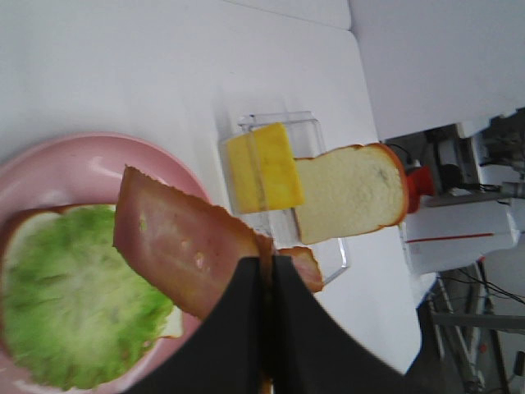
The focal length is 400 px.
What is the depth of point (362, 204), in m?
0.456
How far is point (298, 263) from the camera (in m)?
0.375
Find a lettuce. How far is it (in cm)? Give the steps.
Position in the image: (75, 304)
Opposite edges: (24, 220), (121, 375)
Size in the image = sqrt((121 - 24)^2 + (375 - 220)^2) = 183 px
Real size ≈ 12.2 cm
Depth = focal length * real size / size in the image = 400 * 12.2 / 183 = 26.7 cm
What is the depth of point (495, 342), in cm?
331.4
